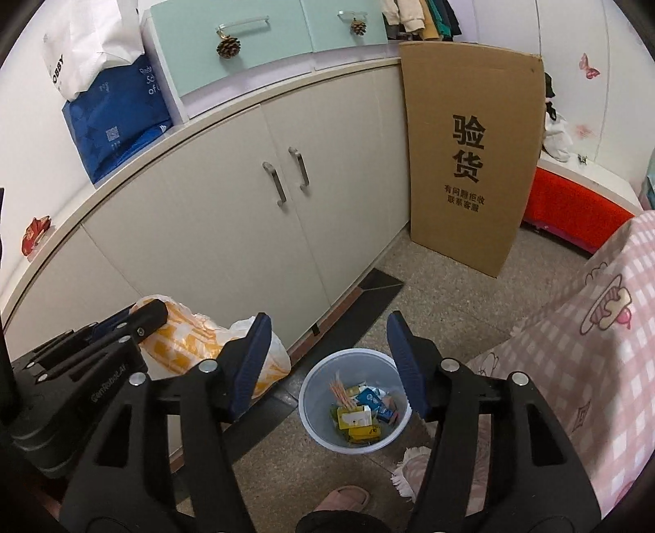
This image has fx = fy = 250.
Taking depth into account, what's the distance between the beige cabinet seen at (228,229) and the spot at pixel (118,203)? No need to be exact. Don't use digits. two hundred twenty-four millimetres
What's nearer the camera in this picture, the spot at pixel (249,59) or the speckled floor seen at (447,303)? the spot at pixel (249,59)
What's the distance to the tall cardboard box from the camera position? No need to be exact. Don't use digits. six hundred twenty-five millimetres
